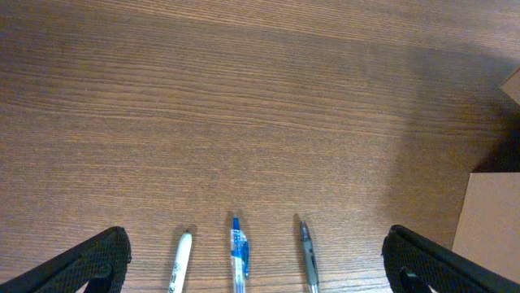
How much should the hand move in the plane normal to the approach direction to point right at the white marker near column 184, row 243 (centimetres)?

6.6 cm left and 10.5 cm down

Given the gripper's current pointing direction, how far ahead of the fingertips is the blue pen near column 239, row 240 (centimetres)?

10.5 cm

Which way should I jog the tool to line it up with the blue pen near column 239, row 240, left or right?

left

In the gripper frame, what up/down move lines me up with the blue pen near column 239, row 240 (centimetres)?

10.7 cm down

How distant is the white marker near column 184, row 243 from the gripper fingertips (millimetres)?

159 mm

